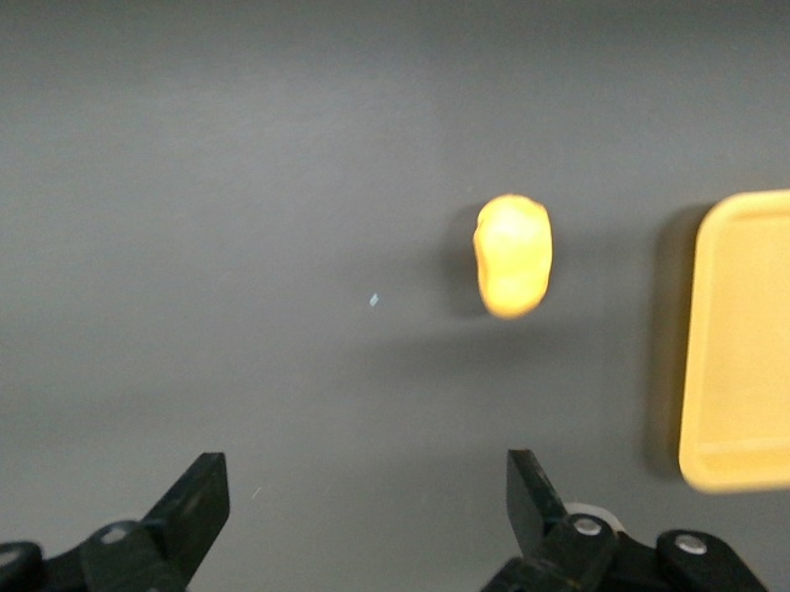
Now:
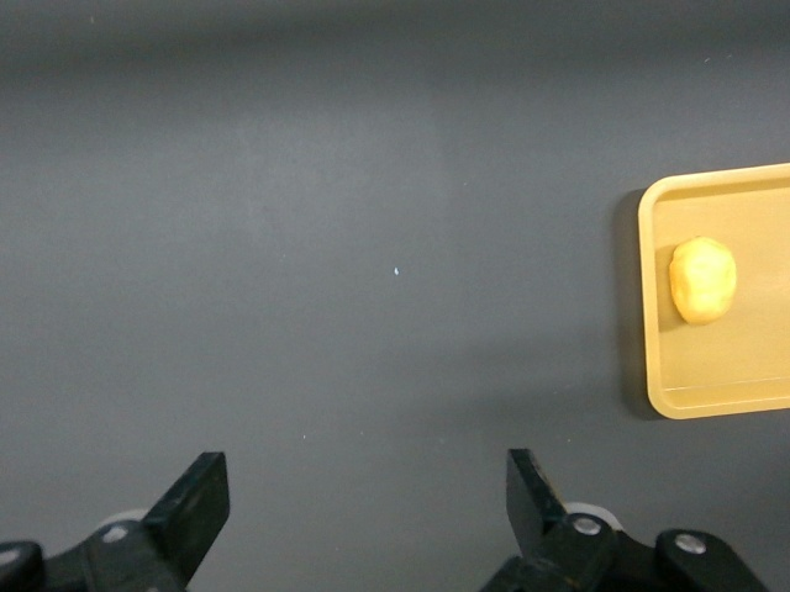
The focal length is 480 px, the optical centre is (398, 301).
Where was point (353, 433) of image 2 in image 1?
[316, 490]
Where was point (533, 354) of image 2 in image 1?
[542, 405]
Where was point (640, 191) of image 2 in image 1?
[701, 207]
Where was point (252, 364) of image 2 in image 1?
[188, 408]
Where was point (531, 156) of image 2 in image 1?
[561, 153]
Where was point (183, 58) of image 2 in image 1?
out of view
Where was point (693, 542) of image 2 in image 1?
on the gripper
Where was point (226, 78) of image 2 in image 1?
[134, 20]
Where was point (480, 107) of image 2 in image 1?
[497, 82]
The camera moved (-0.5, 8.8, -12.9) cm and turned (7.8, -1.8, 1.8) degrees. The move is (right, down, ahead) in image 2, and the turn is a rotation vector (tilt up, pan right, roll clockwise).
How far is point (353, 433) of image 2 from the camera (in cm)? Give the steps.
In image 1: (316, 490)
Lens distortion: small
Corrected for the turn = (316, 490) rotated by (-7.8, 1.8, -1.8) degrees = (334, 572)
Shift in y = 572 - 433 = 139 px
Pixels from centre = 572 - 301 = 271 px
Depth = (focal length * move down - pixels from centre * move ahead) / shift = (480 * 8.8 - 271 * (-12.9)) / 139 = (4224 - (-3495.9)) / 139 = 7719.9 / 139 = 55.5 cm
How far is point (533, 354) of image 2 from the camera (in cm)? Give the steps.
In image 1: (542, 405)
Lens distortion: small
Corrected for the turn = (542, 405) rotated by (-7.8, 1.8, -1.8) degrees = (569, 472)
Shift in y = 472 - 354 = 118 px
Pixels from centre = 472 - 301 = 171 px
Depth = (focal length * move down - pixels from centre * move ahead) / shift = (480 * 8.8 - 171 * (-12.9)) / 118 = (4224 - (-2205.9)) / 118 = 6429.9 / 118 = 54.5 cm
